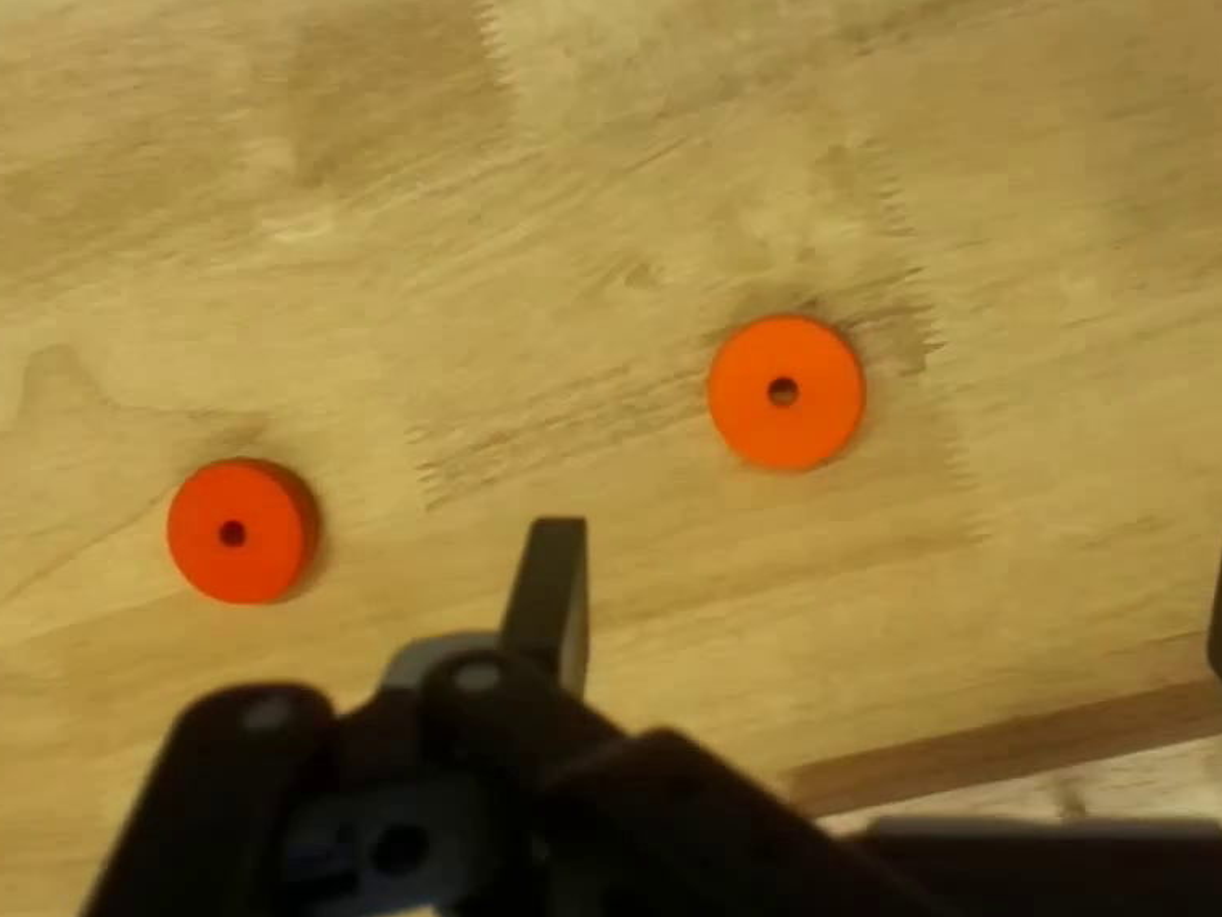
Test: the orange disk seen at (783, 372) width greater than 7 cm? Write 1 for yes and 0 for no.
0
